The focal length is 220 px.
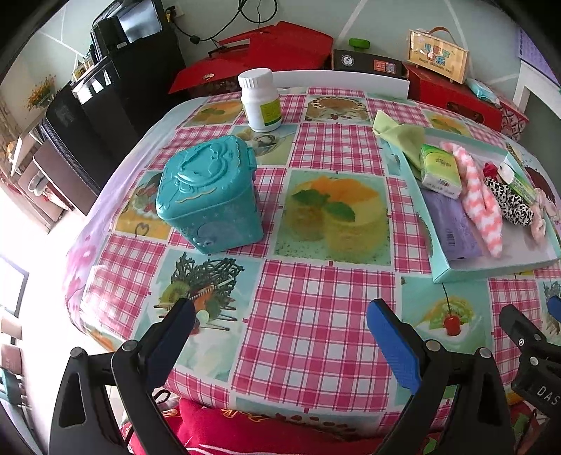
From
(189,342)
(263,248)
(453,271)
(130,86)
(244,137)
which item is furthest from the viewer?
(130,86)

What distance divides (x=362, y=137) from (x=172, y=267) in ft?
1.025

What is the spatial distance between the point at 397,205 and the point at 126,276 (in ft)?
1.079

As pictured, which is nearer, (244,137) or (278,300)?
(278,300)

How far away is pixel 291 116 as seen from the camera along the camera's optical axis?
33.8 cm

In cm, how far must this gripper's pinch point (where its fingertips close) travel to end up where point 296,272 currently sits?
6.4

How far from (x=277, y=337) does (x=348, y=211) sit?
0.141 m

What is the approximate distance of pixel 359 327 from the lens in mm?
155

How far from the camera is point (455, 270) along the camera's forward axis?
0.436 ft

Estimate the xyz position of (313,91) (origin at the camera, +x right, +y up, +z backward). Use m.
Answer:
(0.074, 0.321, -0.378)

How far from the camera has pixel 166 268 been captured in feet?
0.703

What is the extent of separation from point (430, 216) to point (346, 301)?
12.1cm

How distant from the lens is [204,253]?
209mm

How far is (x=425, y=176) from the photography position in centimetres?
18.0

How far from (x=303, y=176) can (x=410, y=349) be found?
8.76 inches

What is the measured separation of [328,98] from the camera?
14.00 inches

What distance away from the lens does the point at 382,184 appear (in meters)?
0.227

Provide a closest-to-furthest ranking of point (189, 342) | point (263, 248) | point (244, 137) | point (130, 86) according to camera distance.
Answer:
1. point (189, 342)
2. point (263, 248)
3. point (244, 137)
4. point (130, 86)

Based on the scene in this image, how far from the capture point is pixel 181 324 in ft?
0.285

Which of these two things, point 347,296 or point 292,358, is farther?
point 347,296

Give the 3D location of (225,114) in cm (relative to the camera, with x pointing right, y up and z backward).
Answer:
(-10.9, 25.4, -37.1)

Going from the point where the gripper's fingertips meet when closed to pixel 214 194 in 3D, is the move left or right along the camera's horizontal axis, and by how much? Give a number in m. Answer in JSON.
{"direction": "left", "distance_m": 0.044}

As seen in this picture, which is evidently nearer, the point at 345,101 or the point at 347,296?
the point at 347,296

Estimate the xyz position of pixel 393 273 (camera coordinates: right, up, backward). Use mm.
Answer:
(104, -30, -175)

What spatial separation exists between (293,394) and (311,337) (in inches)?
1.92

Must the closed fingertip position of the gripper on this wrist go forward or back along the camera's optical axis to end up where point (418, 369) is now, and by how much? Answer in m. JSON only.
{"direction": "back", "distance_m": 0.077}

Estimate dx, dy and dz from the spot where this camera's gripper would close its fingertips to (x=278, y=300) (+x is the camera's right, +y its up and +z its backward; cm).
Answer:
(-0.1, -1.6, -4.9)
